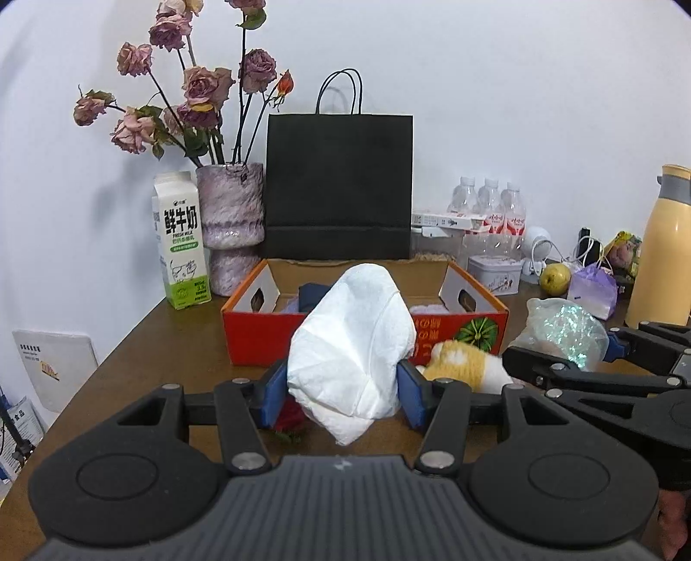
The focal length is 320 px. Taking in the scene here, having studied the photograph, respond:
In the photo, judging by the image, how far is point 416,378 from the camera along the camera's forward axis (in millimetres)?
123

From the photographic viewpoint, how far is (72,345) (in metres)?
0.68

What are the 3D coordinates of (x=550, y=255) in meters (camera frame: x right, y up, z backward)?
(0.506, 0.078, -0.666)

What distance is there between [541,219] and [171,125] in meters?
0.85

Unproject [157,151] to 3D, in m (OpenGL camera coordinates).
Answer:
(-0.298, 0.220, -0.422)

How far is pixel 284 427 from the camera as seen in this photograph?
9.78 inches

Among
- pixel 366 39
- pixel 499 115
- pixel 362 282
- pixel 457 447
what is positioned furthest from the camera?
pixel 499 115

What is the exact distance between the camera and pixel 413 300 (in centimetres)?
55.6

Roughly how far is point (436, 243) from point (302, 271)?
253mm

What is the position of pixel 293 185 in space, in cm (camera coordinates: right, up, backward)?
(-8.6, 17.3, -52.3)

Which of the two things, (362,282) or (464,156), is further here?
(464,156)

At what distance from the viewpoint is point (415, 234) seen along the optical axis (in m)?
0.57

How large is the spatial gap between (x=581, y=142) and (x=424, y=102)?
471 mm

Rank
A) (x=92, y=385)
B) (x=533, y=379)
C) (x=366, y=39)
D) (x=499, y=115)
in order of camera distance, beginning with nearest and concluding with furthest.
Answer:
(x=533, y=379) < (x=92, y=385) < (x=366, y=39) < (x=499, y=115)

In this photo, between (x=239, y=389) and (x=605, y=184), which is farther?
(x=605, y=184)

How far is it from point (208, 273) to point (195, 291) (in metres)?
0.07

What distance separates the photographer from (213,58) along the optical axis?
20.18 inches

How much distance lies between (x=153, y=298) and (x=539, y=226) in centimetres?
96.3

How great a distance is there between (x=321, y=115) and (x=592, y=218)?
0.78 meters

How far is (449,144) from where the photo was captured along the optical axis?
61.9 cm

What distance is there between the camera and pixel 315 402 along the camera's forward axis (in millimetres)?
135

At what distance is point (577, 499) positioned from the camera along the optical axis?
3.7 cm

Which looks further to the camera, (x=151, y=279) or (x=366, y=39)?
(x=151, y=279)
